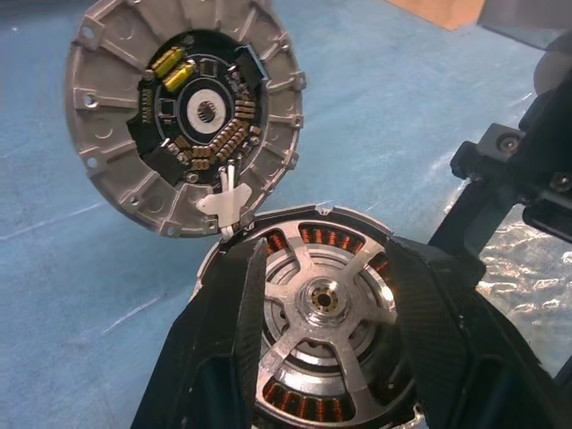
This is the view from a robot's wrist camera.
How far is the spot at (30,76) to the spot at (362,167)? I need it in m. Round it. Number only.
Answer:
0.25
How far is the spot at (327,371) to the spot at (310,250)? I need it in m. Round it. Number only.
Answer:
0.04
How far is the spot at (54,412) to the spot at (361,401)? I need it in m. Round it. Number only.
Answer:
0.11
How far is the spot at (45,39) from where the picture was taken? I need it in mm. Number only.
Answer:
295
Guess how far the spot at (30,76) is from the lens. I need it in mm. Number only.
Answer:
260
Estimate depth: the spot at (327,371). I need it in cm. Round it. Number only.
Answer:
12
